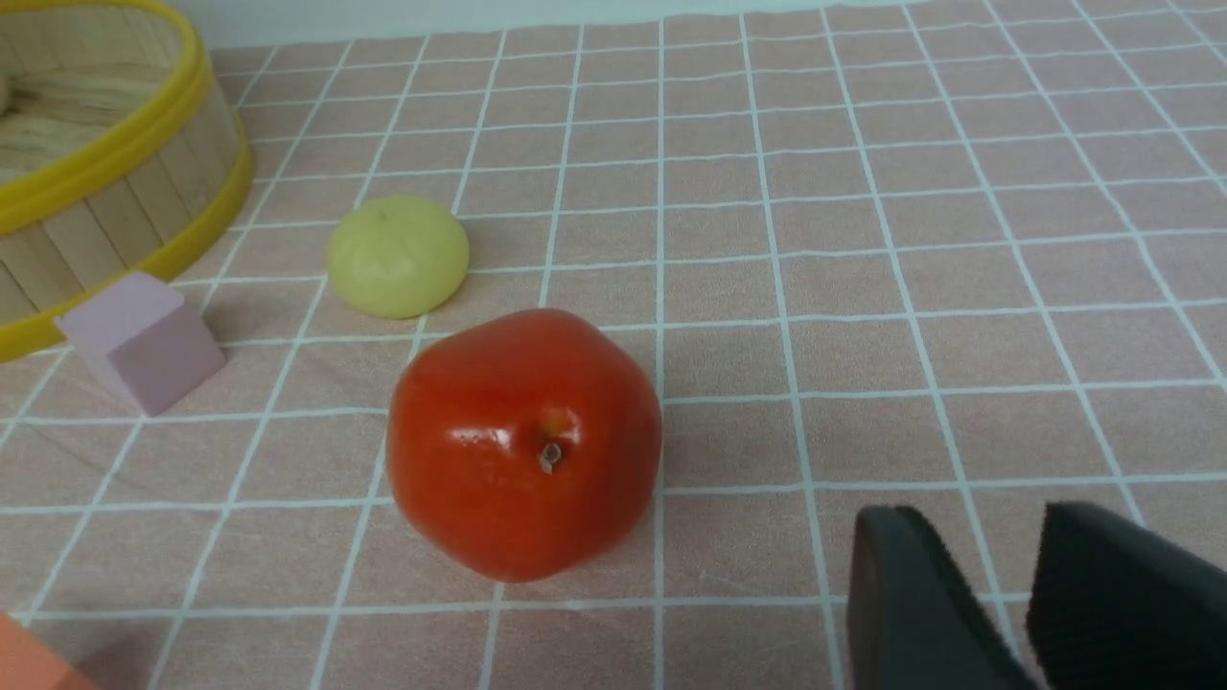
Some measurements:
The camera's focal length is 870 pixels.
> Am I right that the large red fruit is wider than 0.04 meters? Format: JSON
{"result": true}
> What's the minimum gripper opening that fits around the pink block in m? Format: JSON
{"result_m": 0.041}
> how far away is the pink block from the camera in this shot
In m, please. Format: JSON
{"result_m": 0.308}
> Say the depth of the large red fruit. In m, please. Format: JSON
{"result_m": 0.219}
